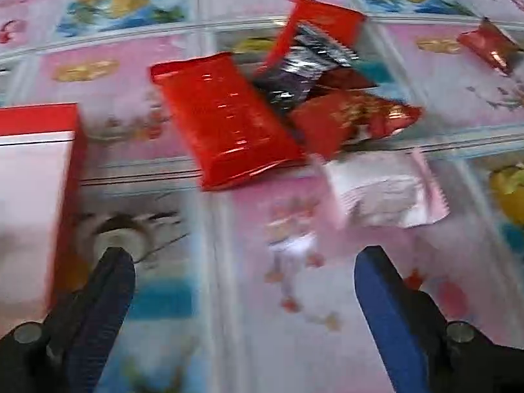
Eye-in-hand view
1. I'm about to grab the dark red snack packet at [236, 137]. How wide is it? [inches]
That'd be about 2.0 inches.
